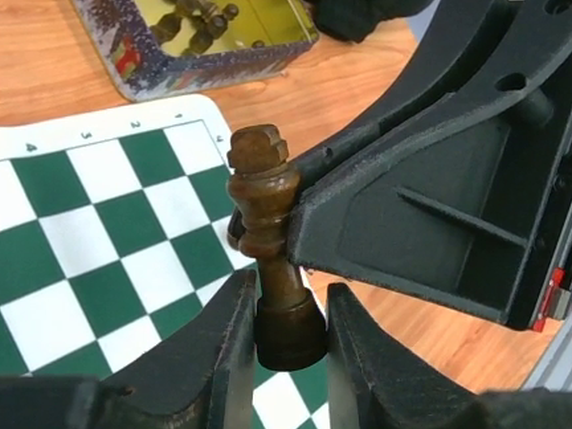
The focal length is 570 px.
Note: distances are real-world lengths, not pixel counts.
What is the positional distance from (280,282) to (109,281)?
23.1 cm

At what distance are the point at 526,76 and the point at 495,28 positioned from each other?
0.034 metres

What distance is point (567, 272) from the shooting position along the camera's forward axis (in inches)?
6.54

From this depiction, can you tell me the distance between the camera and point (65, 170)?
341 millimetres

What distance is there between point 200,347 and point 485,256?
100 mm

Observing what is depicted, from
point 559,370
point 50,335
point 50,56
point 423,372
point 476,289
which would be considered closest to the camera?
point 423,372

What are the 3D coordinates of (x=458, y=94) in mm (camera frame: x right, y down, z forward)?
(46, -32, 152)

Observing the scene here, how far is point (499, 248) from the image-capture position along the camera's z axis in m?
0.162

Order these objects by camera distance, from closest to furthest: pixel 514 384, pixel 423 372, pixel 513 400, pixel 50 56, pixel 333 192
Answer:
1. pixel 513 400
2. pixel 423 372
3. pixel 333 192
4. pixel 50 56
5. pixel 514 384

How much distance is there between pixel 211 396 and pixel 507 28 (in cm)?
15.7

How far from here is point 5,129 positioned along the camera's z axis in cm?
32.6

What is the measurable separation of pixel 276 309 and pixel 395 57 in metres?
0.573

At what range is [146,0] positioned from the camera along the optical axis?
16.98 inches

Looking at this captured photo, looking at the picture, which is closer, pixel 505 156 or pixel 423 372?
pixel 423 372

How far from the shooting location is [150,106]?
40.0cm

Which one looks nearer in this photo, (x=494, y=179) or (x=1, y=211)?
(x=494, y=179)

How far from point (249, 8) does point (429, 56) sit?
36.3 centimetres

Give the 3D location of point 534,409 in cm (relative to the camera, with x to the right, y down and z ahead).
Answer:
(1.4, 1.1, 3.3)

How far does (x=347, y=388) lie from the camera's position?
0.254 feet

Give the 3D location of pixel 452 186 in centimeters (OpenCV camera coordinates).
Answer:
(4.5, -0.8, 15.5)

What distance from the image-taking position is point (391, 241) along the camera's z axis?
5.57 inches

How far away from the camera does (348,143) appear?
0.145 meters

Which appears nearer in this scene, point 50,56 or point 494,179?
point 494,179
